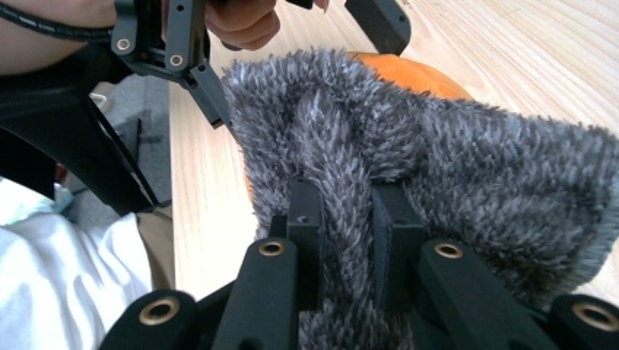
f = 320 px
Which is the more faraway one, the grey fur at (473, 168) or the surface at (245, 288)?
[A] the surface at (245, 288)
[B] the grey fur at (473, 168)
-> [B] the grey fur at (473, 168)
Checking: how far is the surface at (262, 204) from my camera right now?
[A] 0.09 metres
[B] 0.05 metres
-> [A] 0.09 metres
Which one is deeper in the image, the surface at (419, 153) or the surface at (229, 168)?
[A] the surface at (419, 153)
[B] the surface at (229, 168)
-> [B] the surface at (229, 168)
